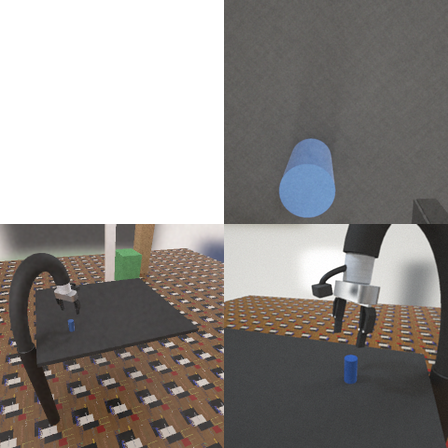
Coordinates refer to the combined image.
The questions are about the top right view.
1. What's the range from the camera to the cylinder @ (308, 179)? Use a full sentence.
The camera sees the cylinder @ (308, 179) at a depth of 17.3 centimetres.
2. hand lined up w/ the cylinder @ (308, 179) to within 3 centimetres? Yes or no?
yes
